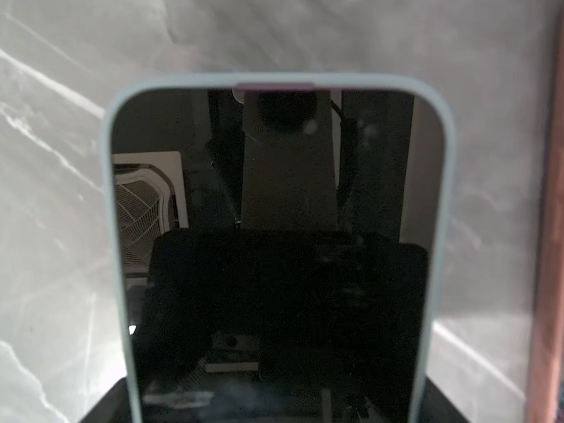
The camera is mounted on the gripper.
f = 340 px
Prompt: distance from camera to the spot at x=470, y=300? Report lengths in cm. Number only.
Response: 11.4

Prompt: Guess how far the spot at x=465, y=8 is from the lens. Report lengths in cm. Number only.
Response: 9.8

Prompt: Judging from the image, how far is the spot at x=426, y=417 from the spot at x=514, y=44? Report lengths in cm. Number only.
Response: 9.8

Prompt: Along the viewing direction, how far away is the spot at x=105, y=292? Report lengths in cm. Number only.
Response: 11.8

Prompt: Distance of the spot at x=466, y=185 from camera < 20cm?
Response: yes

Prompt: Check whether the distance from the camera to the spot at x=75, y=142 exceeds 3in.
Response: yes

